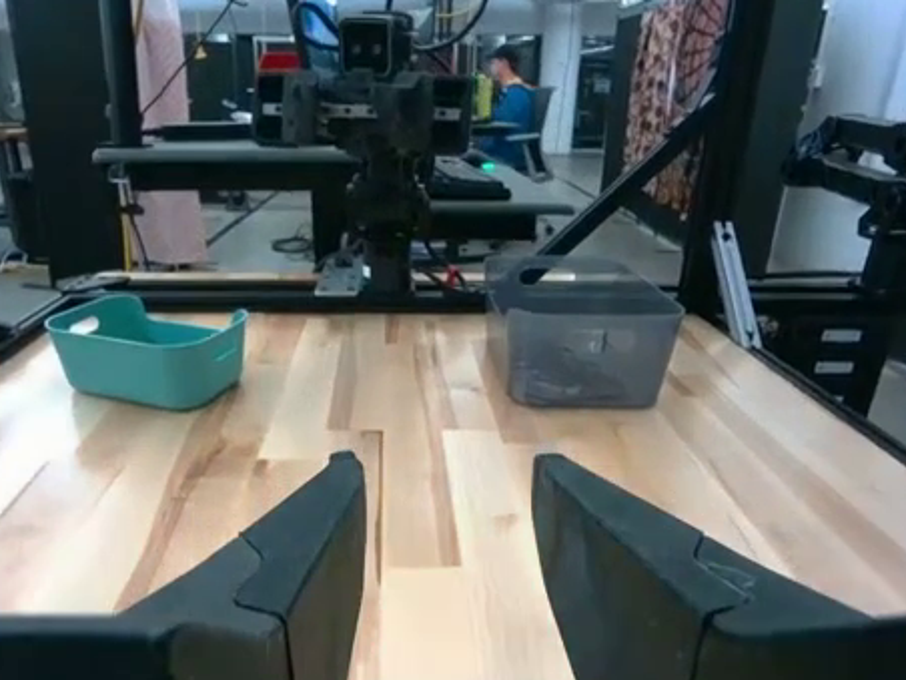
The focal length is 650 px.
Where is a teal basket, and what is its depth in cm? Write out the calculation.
Pixel: (149, 362)
Endpoints: (50, 338), (241, 365)
Size in the image = √((241 - 50)² + (365 - 338)²) = 193 px
Real size ≈ 15.2 cm
Distance from the camera = focal length · real size / size in the image = 650 · 15.2 / 193 = 51.2 cm
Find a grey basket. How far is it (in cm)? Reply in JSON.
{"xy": [580, 327], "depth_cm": 49.4}
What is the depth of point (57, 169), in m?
3.449
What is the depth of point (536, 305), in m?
0.677
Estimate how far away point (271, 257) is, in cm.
455.0
